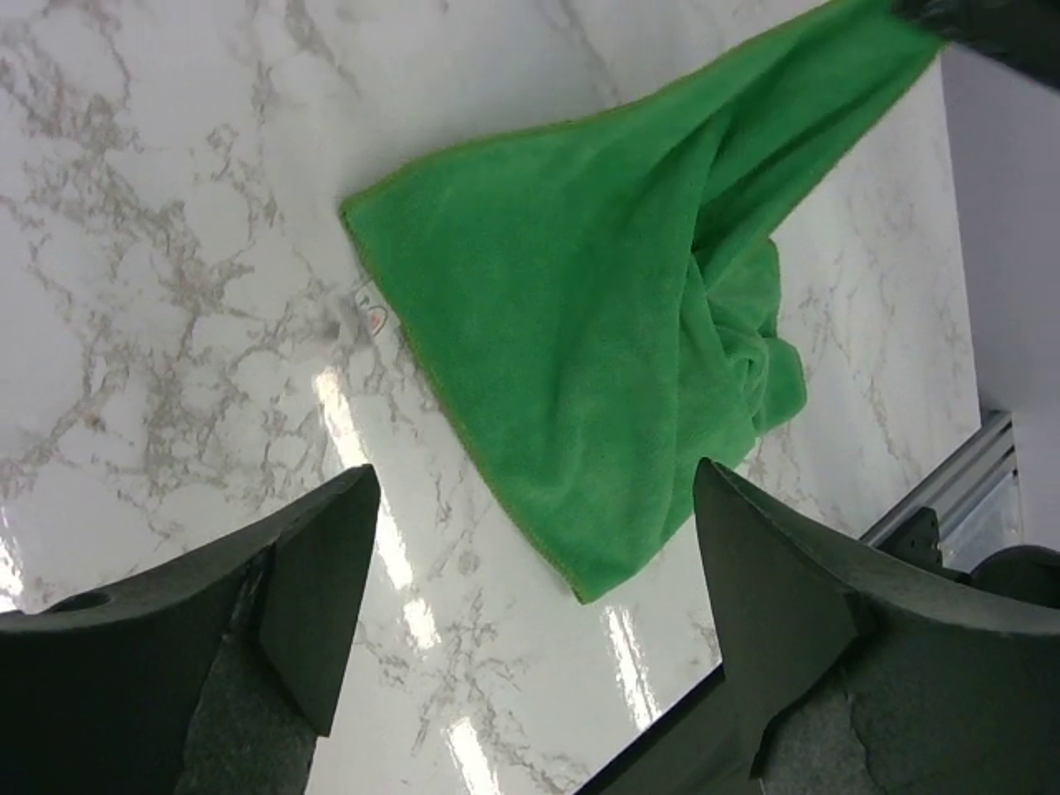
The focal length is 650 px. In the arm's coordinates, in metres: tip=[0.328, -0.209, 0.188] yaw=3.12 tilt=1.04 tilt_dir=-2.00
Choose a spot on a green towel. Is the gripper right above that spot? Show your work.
Green towel: at (575, 272)
Going straight down, the gripper lands at: (325, 453)
Offset right in the image ≈ 0.121 m
Offset up in the image ≈ 0.092 m
Image right, in the arm's axes = (cos(yaw), sin(yaw)) = (cos(3.12), sin(3.12)) = (-1.000, 0.022)
Image up, in the arm's axes = (-sin(yaw), cos(yaw)) = (-0.022, -1.000)
Move = offset right × image right + offset up × image up = 0.121 × (-1.000, 0.022) + 0.092 × (-0.022, -1.000) = (-0.123, -0.089) m
Target = tip + move = (0.328, -0.209) + (-0.123, -0.089) = (0.205, -0.298) m
Distance to move = √((-0.123)² + (-0.089)²) = 0.152 m
Lined up (within 0.02 m)? 0.152 ≥ 0.02, so no
